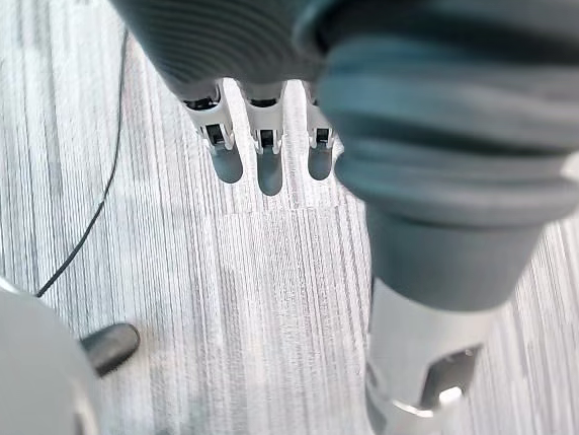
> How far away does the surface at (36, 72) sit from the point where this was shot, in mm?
482 mm
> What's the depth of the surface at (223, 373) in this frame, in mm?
533 mm
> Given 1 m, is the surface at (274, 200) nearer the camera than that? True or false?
True
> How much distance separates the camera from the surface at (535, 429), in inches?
35.3 in
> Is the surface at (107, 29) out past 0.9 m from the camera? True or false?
False
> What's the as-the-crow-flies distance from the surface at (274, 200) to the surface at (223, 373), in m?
0.336 m
